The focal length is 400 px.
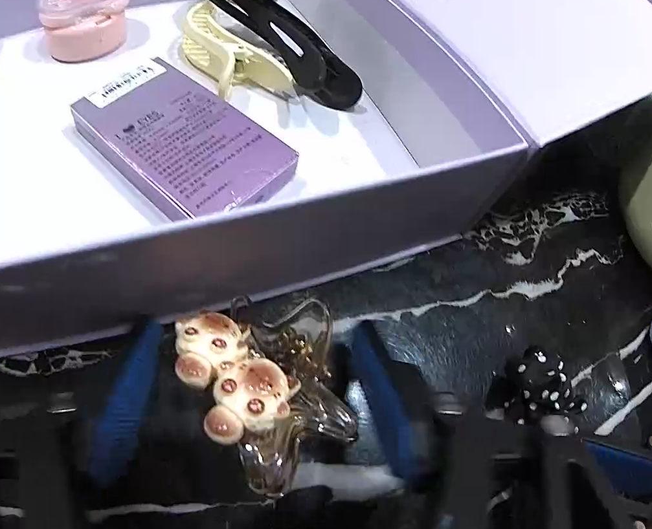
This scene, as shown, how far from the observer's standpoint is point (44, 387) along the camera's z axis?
101 millimetres

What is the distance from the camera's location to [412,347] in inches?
5.59

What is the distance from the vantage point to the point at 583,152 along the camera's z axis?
0.243 m

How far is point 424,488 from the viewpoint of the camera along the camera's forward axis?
0.239ft

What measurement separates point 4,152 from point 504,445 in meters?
0.210

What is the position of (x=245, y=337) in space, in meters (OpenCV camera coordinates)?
(-0.020, 0.019, 0.098)

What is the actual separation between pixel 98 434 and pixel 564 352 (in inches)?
7.16

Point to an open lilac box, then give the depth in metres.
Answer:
(189, 264), 0.094 metres

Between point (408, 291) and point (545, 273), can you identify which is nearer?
point (408, 291)

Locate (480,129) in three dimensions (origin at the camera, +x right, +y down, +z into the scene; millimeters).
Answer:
(61, -50, 139)

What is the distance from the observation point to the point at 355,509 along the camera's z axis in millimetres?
111

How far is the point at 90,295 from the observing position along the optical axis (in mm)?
87

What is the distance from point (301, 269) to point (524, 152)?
8.8 centimetres

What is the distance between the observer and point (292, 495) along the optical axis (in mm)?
108

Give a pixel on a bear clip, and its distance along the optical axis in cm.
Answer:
(234, 381), 8.4 cm

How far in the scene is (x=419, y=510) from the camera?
0.115 metres

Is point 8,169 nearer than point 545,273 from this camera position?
Yes

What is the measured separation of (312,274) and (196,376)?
0.192 feet

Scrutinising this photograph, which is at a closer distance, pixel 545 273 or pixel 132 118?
pixel 132 118
